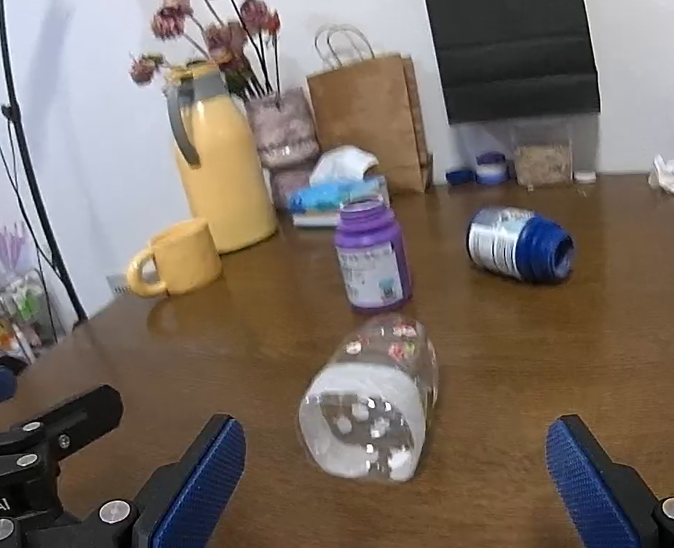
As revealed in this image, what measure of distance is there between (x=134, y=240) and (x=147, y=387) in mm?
1046

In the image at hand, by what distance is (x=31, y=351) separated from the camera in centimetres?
166.1

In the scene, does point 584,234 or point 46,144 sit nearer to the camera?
point 584,234

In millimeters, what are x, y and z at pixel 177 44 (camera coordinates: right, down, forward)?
(-408, -564, 956)

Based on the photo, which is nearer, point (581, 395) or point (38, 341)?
point (581, 395)

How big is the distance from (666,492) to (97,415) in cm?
26.4

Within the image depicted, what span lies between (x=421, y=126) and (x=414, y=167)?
85mm

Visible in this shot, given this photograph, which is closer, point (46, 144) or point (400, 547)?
point (400, 547)

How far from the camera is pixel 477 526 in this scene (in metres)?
0.187

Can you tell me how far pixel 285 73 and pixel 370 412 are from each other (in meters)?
0.834

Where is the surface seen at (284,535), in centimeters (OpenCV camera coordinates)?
(-3.2, 13.9, 21.2)

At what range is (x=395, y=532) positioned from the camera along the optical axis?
0.198m

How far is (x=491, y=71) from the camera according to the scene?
61.7cm

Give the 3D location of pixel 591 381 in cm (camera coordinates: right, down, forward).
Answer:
(16.6, 7.0, 25.5)

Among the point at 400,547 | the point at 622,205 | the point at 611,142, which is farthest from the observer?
the point at 611,142

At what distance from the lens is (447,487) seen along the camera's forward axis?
0.216 metres

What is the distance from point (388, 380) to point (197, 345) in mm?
285

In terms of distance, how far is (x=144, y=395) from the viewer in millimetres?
379

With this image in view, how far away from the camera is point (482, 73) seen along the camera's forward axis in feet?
2.050

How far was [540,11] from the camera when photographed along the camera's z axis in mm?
535

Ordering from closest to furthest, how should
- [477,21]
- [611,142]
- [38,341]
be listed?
[477,21], [611,142], [38,341]

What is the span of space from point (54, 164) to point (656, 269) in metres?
1.686

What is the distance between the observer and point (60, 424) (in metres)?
0.131
